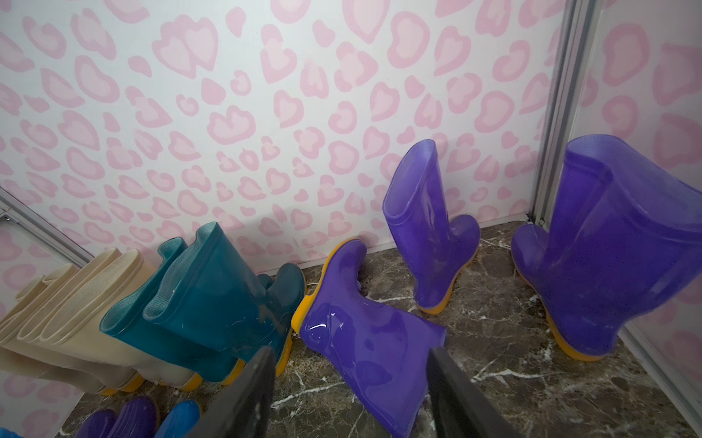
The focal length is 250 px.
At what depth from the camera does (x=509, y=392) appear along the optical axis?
14.30 inches

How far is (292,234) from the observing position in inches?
25.81

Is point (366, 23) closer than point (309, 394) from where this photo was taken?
Yes

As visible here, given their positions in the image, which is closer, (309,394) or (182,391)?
(309,394)

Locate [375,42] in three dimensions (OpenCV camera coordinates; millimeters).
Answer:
(46, -275, 406)

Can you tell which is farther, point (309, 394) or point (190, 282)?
point (309, 394)

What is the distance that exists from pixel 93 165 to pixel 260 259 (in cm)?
41.8

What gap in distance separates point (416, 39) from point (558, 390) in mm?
539

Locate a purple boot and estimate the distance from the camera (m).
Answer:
(365,333), 0.445 m

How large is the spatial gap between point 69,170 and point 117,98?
23.4 centimetres

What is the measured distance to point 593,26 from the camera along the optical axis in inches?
14.16

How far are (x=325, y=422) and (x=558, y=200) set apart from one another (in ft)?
1.53

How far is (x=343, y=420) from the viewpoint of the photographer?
40.2 centimetres

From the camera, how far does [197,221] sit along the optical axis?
2.079 ft

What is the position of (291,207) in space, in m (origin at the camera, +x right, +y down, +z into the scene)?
(-0.140, -0.028, 0.607)

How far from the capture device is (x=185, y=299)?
33.5cm

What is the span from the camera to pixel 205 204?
603mm

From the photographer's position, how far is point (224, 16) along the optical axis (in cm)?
39.2
